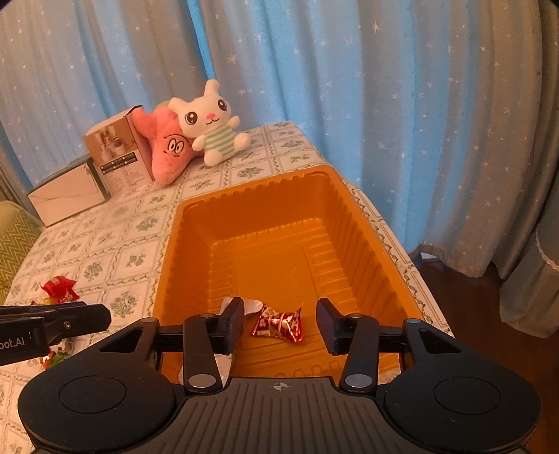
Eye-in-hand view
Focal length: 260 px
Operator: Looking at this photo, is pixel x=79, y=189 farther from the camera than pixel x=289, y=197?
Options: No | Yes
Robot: Yes
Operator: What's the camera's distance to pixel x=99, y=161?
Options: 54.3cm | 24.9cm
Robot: 54.3cm
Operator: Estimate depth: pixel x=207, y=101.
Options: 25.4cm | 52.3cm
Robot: 52.3cm
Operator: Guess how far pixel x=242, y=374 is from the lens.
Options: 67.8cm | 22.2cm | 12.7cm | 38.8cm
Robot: 22.2cm
